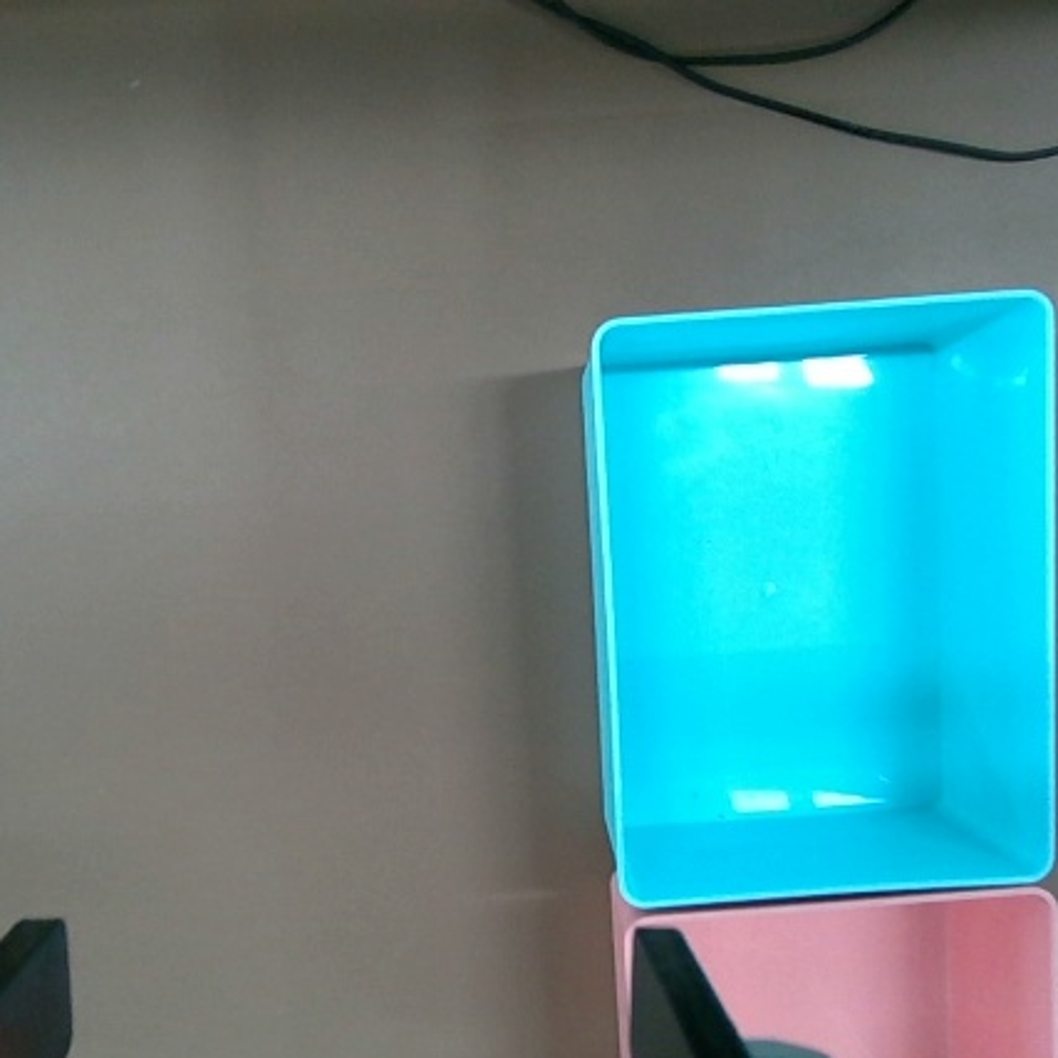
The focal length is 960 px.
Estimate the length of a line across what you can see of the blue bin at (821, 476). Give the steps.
Physical span ~ 32.2 cm
Opposite edges: (816, 306), (845, 893)
Apparent span = sqrt((845 - 816)**2 + (893 - 306)**2) = 588 px
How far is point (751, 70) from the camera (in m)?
0.574
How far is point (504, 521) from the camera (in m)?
0.602
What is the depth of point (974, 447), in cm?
56.1
